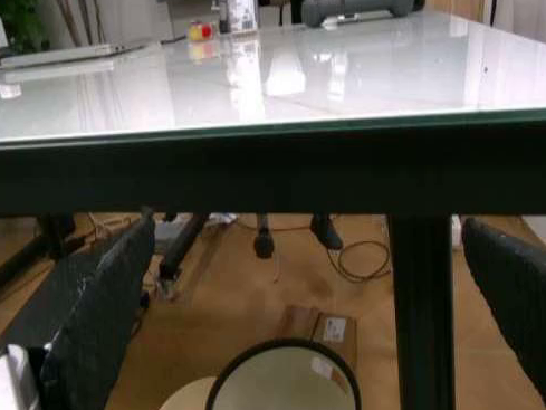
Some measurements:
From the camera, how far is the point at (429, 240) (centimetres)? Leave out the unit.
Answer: 26.4
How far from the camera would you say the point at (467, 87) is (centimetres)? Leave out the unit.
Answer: 20.4
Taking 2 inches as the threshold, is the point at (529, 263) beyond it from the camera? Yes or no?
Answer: Yes.
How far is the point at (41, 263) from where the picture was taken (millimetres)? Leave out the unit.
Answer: 1855
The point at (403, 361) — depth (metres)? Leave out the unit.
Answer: 0.310
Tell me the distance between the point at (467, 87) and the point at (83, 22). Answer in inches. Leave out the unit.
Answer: 120.3
